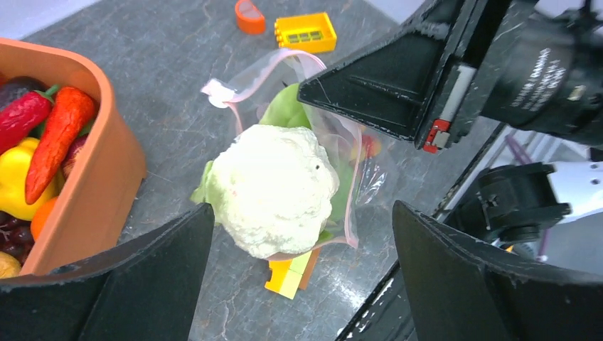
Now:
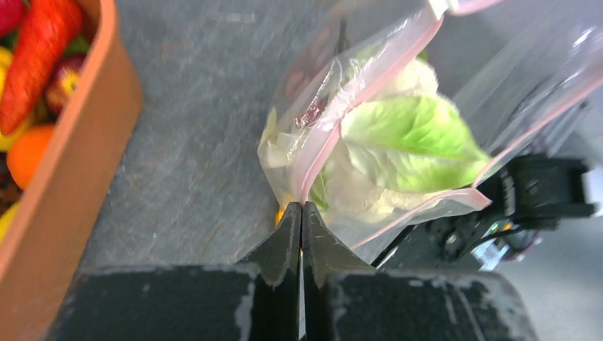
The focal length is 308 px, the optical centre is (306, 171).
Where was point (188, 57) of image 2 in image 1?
[185, 127]
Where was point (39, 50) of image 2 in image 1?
[58, 134]
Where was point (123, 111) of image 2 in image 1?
[125, 176]
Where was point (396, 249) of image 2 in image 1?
[391, 281]
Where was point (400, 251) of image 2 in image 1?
[396, 283]
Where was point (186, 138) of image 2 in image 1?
[184, 195]
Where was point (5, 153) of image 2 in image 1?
[30, 221]
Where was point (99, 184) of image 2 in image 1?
[105, 240]
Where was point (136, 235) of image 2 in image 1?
hidden
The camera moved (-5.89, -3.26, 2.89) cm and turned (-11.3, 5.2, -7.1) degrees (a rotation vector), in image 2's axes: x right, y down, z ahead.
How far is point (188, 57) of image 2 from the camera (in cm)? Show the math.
In image 1: (185, 127)
Lens distortion: small
Corrected for the turn = (185, 127) rotated by (11.3, -5.2, 7.1) degrees = (155, 41)
Shift in x = 155 - 188 = -33 px
Pixels from centre = 155 - 306 = -151 px
Depth = (focal length * move right - pixels from centre * move ahead) / shift = (308 * (-5.89) - (-151) * 2.89) / (-33) = (-1814.12 - (-436.39)) / (-33) = -1377.73 / (-33) = 41.7 cm
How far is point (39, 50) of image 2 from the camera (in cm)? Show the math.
In image 1: (58, 134)
Lens distortion: small
Corrected for the turn = (58, 134) rotated by (11.3, -5.2, 7.1) degrees = (3, 26)
Shift in x = 3 - 39 = -36 px
Pixels from centre = 3 - 306 = -303 px
Depth = (focal length * move right - pixels from centre * move ahead) / shift = (308 * (-5.89) - (-303) * 2.89) / (-36) = (-1814.12 - (-875.67)) / (-36) = -938.45 / (-36) = 26.1 cm
